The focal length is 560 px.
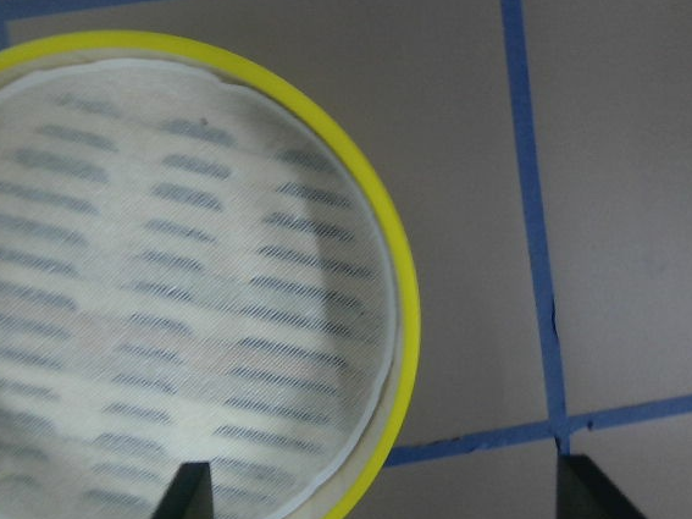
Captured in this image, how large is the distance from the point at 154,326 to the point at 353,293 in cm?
9.0

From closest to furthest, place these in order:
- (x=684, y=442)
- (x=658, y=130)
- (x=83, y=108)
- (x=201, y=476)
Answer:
(x=201, y=476)
(x=83, y=108)
(x=658, y=130)
(x=684, y=442)

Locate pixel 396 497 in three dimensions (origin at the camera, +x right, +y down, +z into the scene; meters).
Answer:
(0.026, 0.123, 0.292)

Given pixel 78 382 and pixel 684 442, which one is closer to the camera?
pixel 78 382

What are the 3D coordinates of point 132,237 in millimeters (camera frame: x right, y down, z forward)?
(-93, -10, 245)

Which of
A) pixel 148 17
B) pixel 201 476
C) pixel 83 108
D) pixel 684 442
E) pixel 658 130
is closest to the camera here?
pixel 201 476

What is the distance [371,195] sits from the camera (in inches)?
9.55

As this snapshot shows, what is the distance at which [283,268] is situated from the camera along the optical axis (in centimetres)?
25.3

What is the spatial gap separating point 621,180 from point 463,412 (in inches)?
5.51

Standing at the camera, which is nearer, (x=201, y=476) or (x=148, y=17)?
(x=201, y=476)

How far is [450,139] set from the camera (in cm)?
27.0

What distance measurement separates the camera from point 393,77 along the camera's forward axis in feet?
0.87

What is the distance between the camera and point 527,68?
268 mm

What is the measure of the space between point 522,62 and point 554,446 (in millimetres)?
194

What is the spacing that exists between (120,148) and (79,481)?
0.493 feet

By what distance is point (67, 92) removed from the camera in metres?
0.23

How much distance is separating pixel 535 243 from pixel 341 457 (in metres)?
0.14

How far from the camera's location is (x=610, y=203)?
0.28 metres

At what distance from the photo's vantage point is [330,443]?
26.0 cm

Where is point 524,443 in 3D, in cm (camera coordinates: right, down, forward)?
(9.2, 9.5, 29.3)

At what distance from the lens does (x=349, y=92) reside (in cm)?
26.4

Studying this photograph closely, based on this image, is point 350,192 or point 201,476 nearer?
point 201,476

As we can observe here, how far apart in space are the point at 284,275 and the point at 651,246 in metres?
0.18
